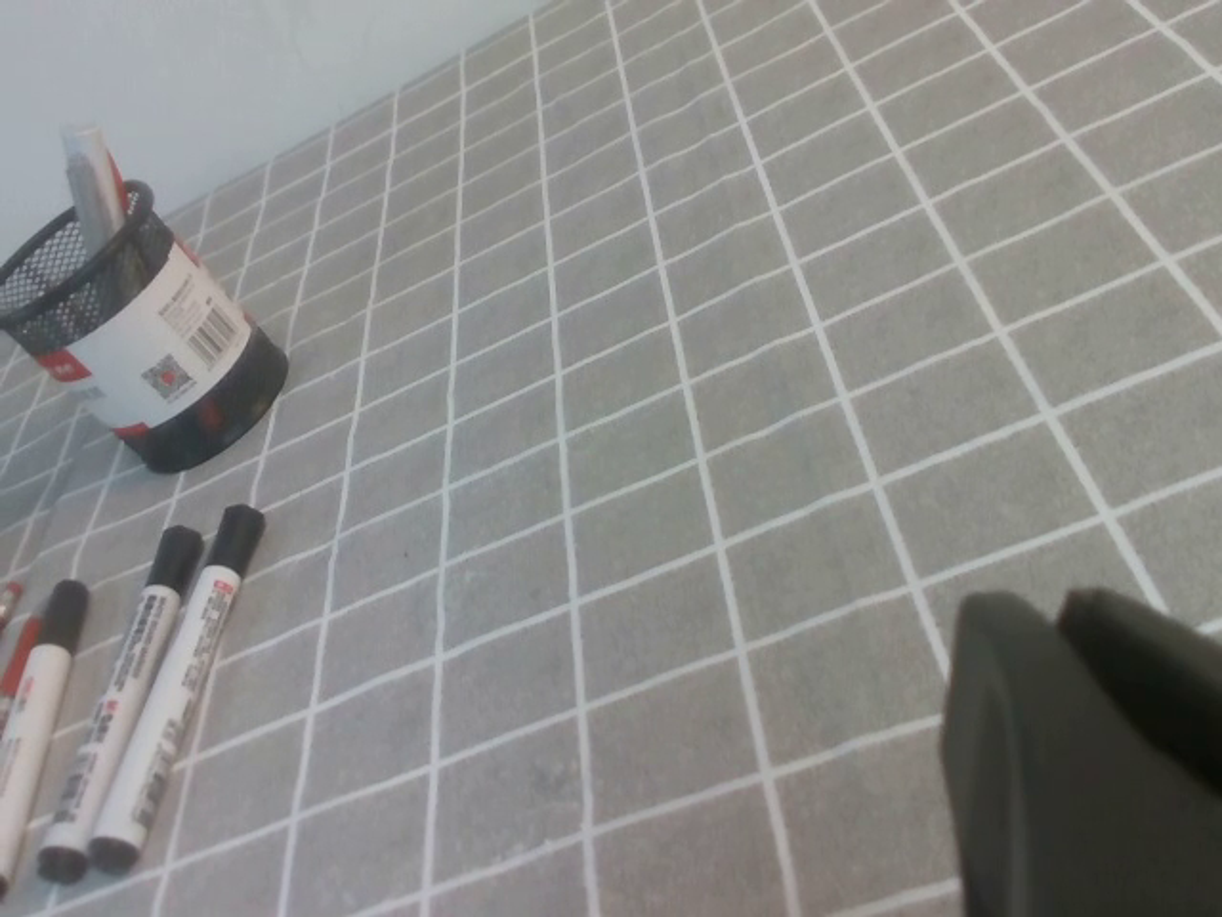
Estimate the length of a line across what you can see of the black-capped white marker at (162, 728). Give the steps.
Physical span ≈ 14.3 cm
Edges: (106, 869), (250, 509)
Apparent span = √((250 − 106)² + (869 − 509)²) = 388 px
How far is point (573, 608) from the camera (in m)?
0.347
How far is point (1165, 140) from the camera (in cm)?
35.5
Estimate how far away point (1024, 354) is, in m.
0.326
